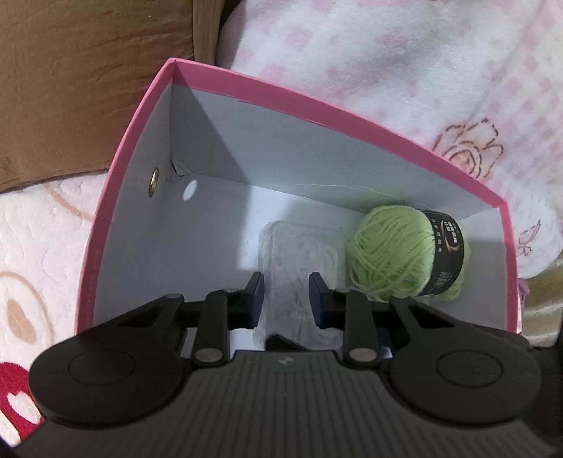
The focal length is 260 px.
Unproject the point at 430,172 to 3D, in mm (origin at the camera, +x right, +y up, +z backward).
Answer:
(100, 30, -159)

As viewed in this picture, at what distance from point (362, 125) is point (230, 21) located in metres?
0.114

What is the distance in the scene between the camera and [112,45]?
0.086 metres

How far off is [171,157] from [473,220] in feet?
0.914

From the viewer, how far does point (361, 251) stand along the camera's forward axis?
190 millimetres

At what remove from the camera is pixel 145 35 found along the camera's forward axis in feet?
0.301

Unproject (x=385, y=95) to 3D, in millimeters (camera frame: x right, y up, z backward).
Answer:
(65, 78, -147)

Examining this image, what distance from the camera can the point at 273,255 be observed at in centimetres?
17.1

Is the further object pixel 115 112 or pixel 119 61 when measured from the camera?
pixel 115 112

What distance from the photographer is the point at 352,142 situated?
142mm

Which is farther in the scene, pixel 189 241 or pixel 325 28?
pixel 189 241

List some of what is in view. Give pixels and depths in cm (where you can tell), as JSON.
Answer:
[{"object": "pink-rimmed box", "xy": [317, 102], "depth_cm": 11.5}, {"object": "green yarn ball", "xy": [405, 254], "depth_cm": 16.1}, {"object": "brown cushion", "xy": [70, 81]}]

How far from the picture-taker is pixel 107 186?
7.1 centimetres

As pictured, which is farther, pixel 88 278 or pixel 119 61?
pixel 119 61

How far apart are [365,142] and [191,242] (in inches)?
5.26

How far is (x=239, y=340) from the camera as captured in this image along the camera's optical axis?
0.559ft

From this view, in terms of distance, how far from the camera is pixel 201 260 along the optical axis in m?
0.179

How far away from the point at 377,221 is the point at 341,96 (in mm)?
96
